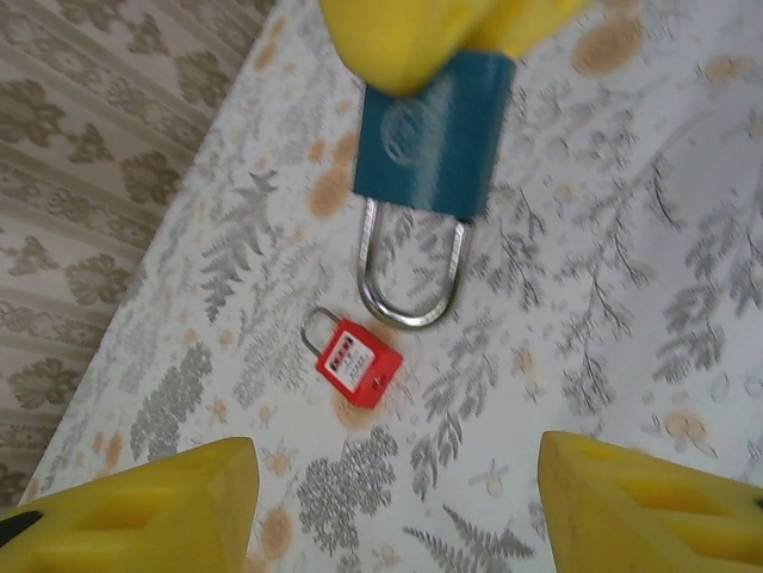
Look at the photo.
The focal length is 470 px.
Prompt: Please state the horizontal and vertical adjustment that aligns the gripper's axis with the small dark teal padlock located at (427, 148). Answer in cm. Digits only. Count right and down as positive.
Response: (0.5, -6.0)

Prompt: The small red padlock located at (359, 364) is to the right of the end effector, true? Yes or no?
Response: No

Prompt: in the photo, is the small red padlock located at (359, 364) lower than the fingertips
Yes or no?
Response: No

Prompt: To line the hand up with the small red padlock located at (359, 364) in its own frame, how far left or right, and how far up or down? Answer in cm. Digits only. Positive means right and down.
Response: (-1.8, 9.2)

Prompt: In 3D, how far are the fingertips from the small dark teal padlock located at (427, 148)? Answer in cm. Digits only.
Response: 6.0

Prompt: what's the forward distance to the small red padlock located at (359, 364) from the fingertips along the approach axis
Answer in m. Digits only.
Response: 0.163

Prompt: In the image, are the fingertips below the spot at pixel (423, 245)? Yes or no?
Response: Yes

